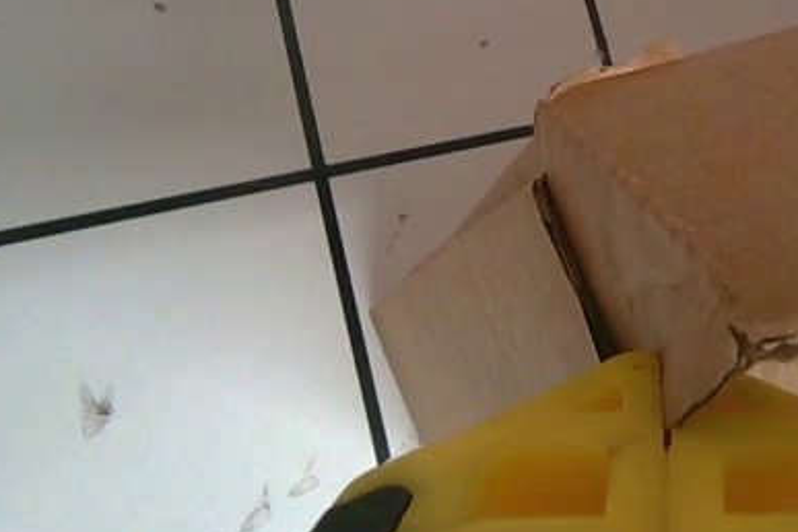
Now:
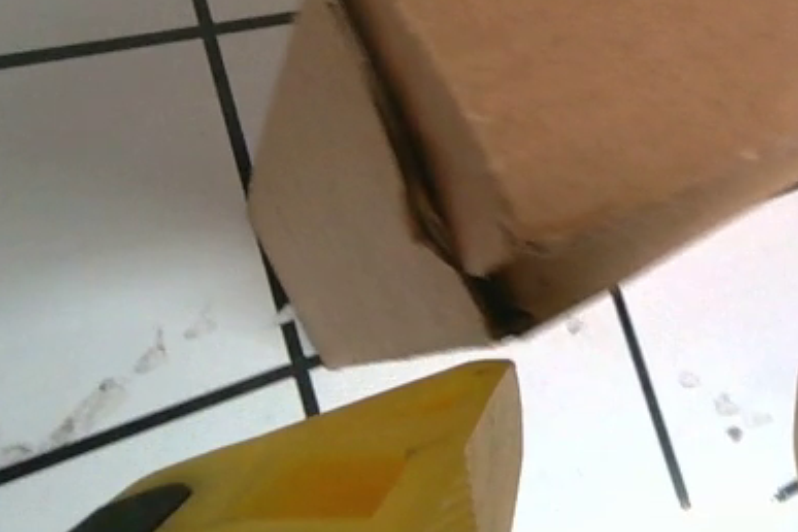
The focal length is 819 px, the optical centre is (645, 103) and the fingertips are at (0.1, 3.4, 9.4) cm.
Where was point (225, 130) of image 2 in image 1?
[334, 276]
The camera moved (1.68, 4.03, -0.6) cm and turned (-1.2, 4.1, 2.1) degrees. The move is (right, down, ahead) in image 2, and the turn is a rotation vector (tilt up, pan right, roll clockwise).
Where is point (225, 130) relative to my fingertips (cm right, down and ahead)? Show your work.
Match in image 1: (334, 276)
Lens distortion: small
Corrected for the turn = (334, 276) rotated by (1.2, -4.1, -2.1) degrees = (273, 276)
Shift in y = 276 - 130 = 146 px
Pixels from centre = 276 - 103 = 173 px
Depth = (focal length * move down - pixels from centre * move ahead) / shift = (819 * 4.03 - 173 * (-0.6)) / 146 = (3300.57 - (-103.8)) / 146 = 3404.37 / 146 = 23.3 cm
Right of the camera ~ -12.1 cm
Down from the camera ~ 0.8 cm
Offset = (right, down, depth) - fingertips = (-12.1, 0.8, 23.3) - (0.1, 3.4, 9.4) = (-12.2, -2.6, 13.9) cm
Would the fingertips close on that exact spot? no
